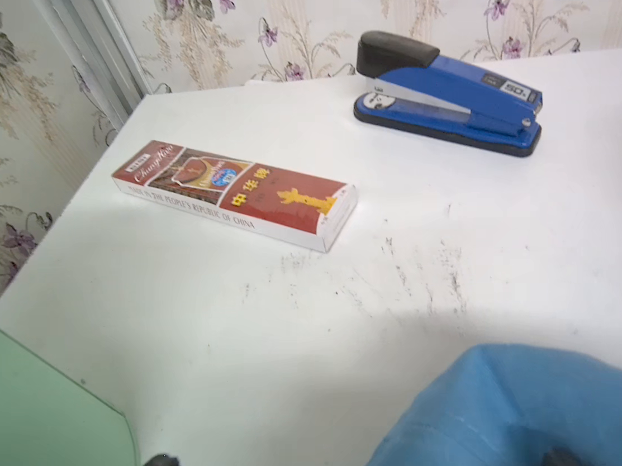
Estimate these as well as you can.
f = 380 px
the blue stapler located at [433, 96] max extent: 13.7 centimeters.
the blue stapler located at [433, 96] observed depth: 29.0 centimeters.
